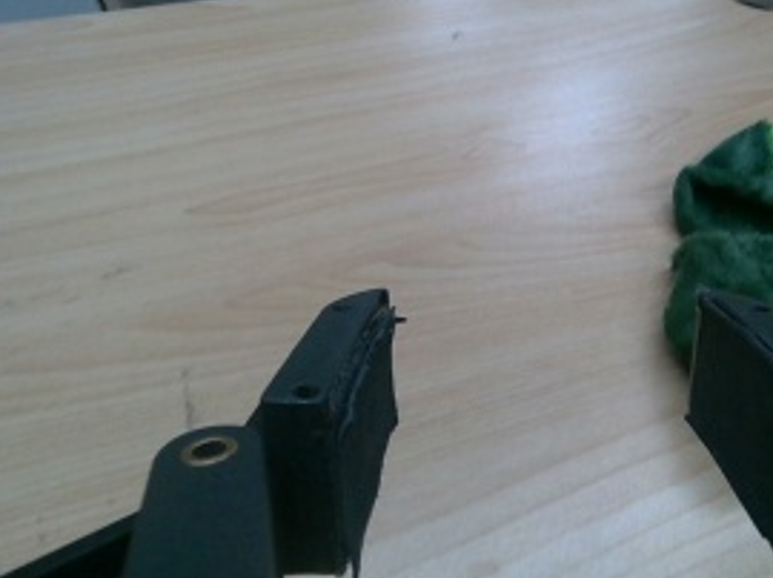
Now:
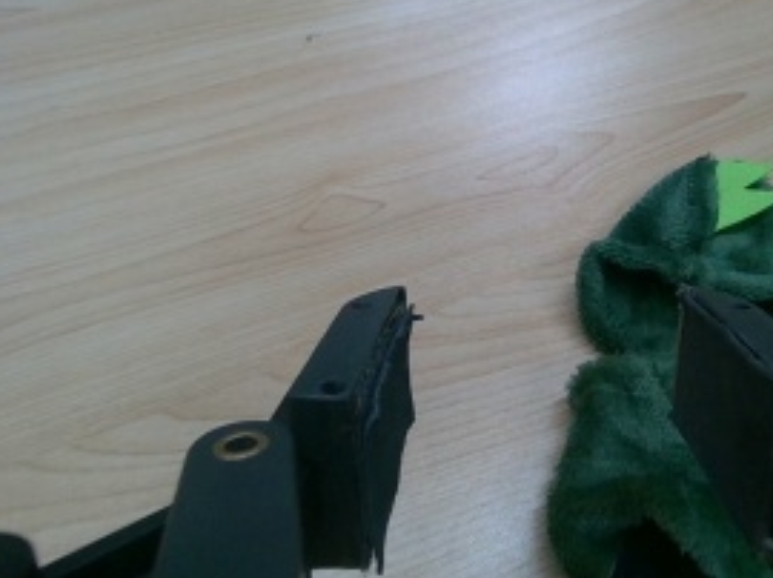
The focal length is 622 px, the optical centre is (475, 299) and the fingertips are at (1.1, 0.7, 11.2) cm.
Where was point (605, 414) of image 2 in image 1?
[702, 265]
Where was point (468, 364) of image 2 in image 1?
[592, 246]
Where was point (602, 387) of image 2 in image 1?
[700, 250]
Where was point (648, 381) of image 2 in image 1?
[731, 246]
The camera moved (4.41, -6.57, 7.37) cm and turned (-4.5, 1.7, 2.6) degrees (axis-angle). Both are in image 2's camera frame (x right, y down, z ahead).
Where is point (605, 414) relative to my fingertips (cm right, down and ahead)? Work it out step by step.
In image 1: (702, 265)
Lens distortion: small
Without the rotation = (702, 265) rotated by (4.5, -1.7, -2.6) degrees = (680, 206)
Shift in y = 206 - 414 = -208 px
Pixels from centre = 206 - 299 = -93 px
Depth = (focal length * move down - pixels from centre * move ahead) / shift = (622 * (-6.57) - (-93) * 7.37) / (-208) = (-4086.54 - (-685.41)) / (-208) = -3401.13 / (-208) = 16.4 cm
Right of the camera = (x - centre x) * depth / focal length = (605 - 475) * 16.4 / 622 = 3.4 cm
Down from the camera = (y - centre y) * depth / focal length = (414 - 299) * 16.4 / 622 = 3.0 cm
Offset = (right, down, depth) - fingertips = (3.4, 3.0, 16.4) - (1.1, 0.7, 11.2) = (2.3, 2.3, 5.2) cm
Would closing now pinch that exact spot? no
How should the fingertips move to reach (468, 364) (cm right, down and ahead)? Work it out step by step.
In image 1: (592, 246)
Lens distortion: small
Without the rotation = (592, 246) rotated by (4.5, -1.7, -2.6) degrees = (570, 192)
Shift in y = 192 - 364 = -172 px
Pixels from centre = 192 - 299 = -107 px
Depth = (focal length * move down - pixels from centre * move ahead) / shift = (622 * (-6.57) - (-107) * 7.37) / (-172) = (-4086.54 - (-788.59)) / (-172) = -3297.95 / (-172) = 19.2 cm
Right of the camera = (x - centre x) * depth / focal length = (468 - 475) * 19.2 / 622 = -0.2 cm
Down from the camera = (y - centre y) * depth / focal length = (364 - 299) * 19.2 / 622 = 2.0 cm
Offset = (right, down, depth) - fingertips = (-0.2, 2.0, 19.2) - (1.1, 0.7, 11.2) = (-1.3, 1.3, 8.0) cm
Would closing now pinch that exact spot? no
